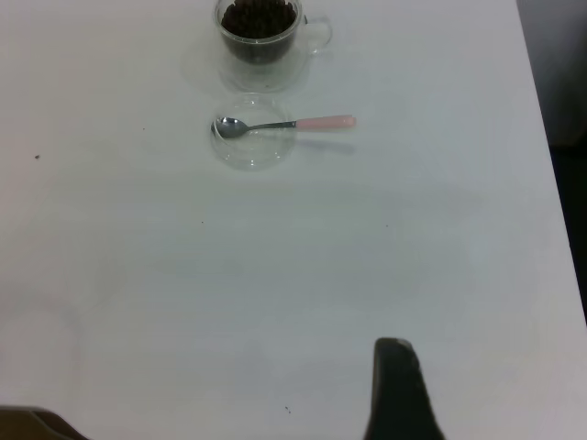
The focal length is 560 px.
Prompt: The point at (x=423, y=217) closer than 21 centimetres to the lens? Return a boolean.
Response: False

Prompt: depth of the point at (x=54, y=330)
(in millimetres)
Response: 468

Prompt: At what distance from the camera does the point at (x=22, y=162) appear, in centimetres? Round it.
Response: 54

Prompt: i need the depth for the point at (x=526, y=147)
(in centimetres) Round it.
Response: 55

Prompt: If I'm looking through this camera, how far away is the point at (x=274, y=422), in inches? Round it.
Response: 17

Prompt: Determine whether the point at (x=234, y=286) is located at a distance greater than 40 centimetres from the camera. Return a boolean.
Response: True

